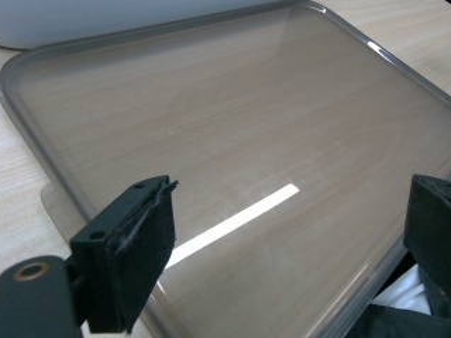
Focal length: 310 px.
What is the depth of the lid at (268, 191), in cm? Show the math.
Physical size ≈ 25.3 cm
Endpoints: (69, 44), (385, 277)
Size in pixels = √((385 - 69)² + (277 - 44)²) = 393 px
Distance = focal length × physical size / size in pixels = 310 × 25.3 / 393 = 20.0 cm
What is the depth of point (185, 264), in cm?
14.3
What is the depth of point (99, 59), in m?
0.208
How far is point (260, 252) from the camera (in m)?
0.157
